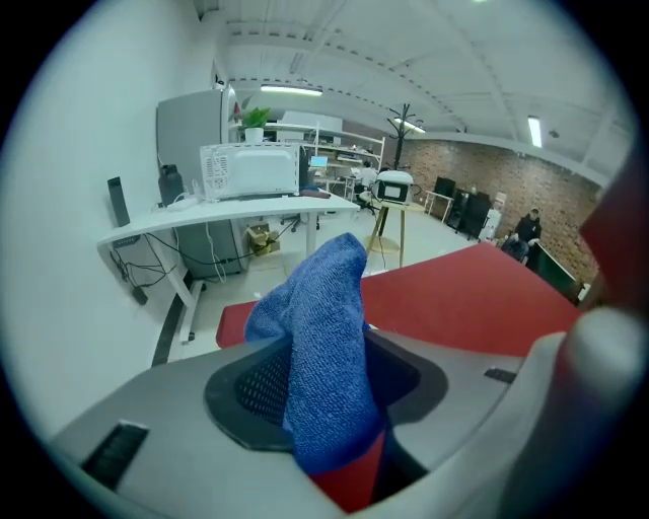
[request] At what distance from the camera does the surface at (428, 133) appear?
1: 2.3 meters
2: 3.7 meters
3: 1.4 meters
[reply] 2
[request] What's the distance from my viewpoint to the surface at (368, 220)?
1: 5.2 meters
2: 3.1 meters
[reply] 2
[request] Please estimate how far the surface at (368, 220) lies from the surface at (382, 221).
1: 4.0 meters
2: 1.2 meters
3: 7.3 meters
4: 2.2 meters
[reply] 2
[request] how far is it the surface at (369, 226) to the surface at (321, 222)
1: 1.7 meters
2: 0.9 meters
3: 0.2 meters
4: 0.5 meters
[reply] 2
[request] Guess how far the surface at (415, 143) is from the lens.
1: 2.6 meters
2: 1.0 meters
3: 4.3 meters
4: 1.6 meters
[reply] 3
[request] What's the range from the camera to the surface at (382, 221)?
1: 1.2 meters
2: 1.9 meters
[reply] 2
[request] The surface at (415, 143) to the surface at (247, 268), how far?
1: 6.5 meters
2: 14.2 meters
[reply] 1
